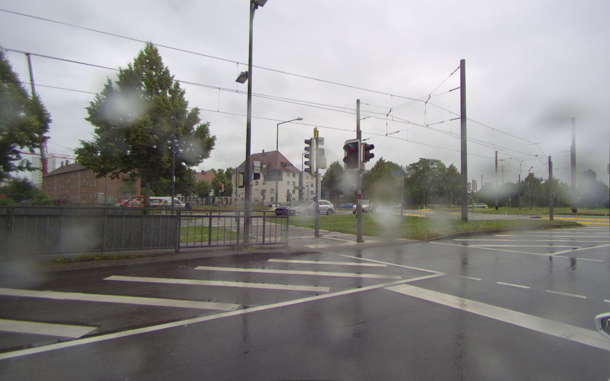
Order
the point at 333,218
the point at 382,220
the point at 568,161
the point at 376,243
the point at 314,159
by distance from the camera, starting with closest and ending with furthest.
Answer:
1. the point at 376,243
2. the point at 314,159
3. the point at 382,220
4. the point at 333,218
5. the point at 568,161

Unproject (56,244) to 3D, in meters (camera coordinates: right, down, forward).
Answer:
(-4.76, 0.95, 5.93)

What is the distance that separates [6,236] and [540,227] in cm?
1792

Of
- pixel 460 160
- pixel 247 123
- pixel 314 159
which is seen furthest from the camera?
pixel 460 160

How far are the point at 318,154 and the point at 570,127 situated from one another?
98.0 ft

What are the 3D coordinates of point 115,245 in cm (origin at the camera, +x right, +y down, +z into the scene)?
(-395, 105, 644)

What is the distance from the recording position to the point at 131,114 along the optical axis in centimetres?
2575

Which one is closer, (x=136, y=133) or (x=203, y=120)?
(x=136, y=133)

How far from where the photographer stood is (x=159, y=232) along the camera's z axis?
6.92 meters

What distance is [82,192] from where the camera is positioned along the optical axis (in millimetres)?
78513

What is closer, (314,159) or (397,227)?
(314,159)

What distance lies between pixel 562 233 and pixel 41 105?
33.8 meters

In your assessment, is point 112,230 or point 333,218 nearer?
point 112,230

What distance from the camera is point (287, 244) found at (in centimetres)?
851

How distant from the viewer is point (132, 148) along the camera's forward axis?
2726 cm

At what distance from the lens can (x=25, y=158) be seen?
24.4 metres

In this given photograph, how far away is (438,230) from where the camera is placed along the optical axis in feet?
37.5

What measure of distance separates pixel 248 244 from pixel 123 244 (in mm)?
2736

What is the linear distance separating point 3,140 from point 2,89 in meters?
4.11

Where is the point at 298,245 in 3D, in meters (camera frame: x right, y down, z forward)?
(-0.25, 1.42, 8.72)

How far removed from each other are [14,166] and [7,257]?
28210mm

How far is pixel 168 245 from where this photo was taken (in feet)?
22.9

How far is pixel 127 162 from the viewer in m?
27.0
